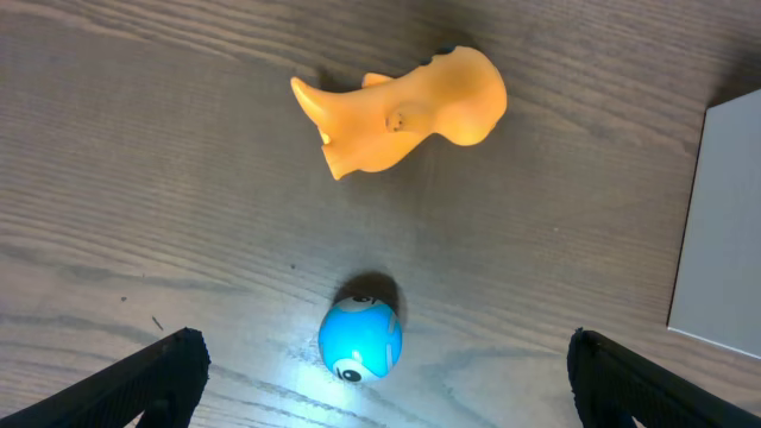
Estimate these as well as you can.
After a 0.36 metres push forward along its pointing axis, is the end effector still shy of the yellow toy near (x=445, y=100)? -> No
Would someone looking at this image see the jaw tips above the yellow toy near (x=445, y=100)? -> No
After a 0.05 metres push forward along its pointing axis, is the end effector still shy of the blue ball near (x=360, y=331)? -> Yes
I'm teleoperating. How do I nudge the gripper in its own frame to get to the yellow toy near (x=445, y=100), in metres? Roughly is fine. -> Right by 0.04 metres, up by 0.03 metres, forward by 0.19 metres
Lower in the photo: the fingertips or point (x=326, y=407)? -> Point (x=326, y=407)
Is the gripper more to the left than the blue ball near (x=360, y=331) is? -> No
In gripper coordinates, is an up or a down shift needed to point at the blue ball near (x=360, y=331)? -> Down
